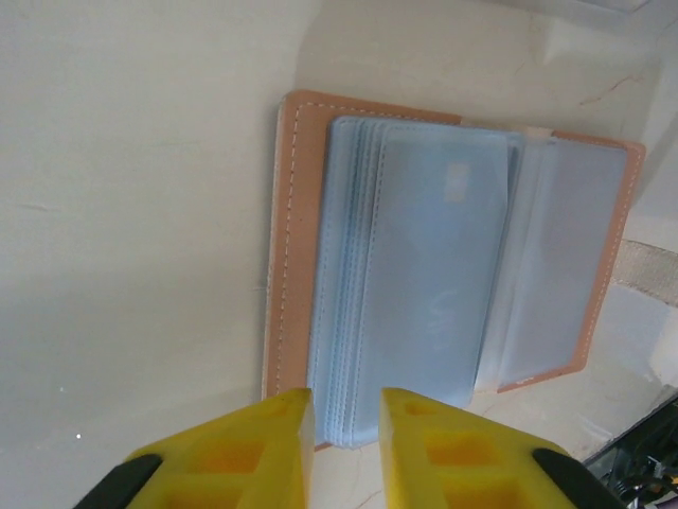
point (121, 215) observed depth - 86 mm
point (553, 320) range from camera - 170 mm
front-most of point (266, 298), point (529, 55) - Point (266, 298)
